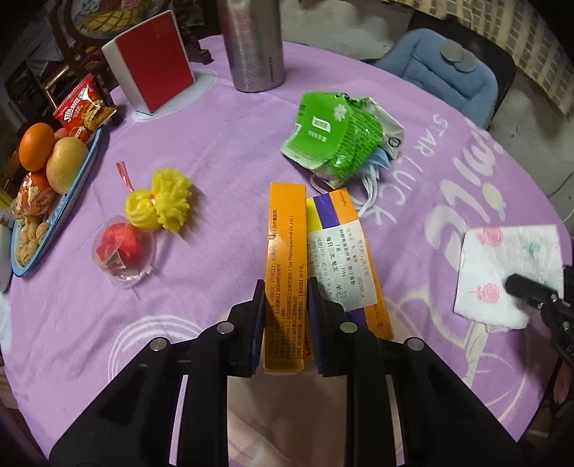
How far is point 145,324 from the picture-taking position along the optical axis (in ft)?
0.426

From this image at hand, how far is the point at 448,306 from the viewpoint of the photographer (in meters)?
0.123

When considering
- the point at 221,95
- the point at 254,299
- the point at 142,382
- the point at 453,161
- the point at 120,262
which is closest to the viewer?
the point at 142,382

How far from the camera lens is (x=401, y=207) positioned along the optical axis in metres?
0.159

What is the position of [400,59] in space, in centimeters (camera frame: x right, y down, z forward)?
(40.1, -60.9, 53.4)

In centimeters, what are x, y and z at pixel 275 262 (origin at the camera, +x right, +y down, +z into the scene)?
(-0.6, 1.6, 11.2)

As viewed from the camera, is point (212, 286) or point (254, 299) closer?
point (254, 299)

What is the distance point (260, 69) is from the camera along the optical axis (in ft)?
0.698

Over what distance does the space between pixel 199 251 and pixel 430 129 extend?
0.265 meters

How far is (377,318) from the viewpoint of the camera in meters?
0.121

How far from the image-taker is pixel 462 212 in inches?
6.06

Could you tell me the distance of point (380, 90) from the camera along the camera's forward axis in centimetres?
22.9

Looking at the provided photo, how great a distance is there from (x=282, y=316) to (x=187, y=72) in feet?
1.170

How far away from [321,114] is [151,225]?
0.148 meters

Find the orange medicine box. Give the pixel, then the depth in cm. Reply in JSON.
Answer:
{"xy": [286, 259], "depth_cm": 11.3}

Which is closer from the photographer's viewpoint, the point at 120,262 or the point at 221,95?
the point at 120,262

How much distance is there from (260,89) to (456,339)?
32.7cm

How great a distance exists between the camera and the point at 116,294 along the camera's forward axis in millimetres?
139
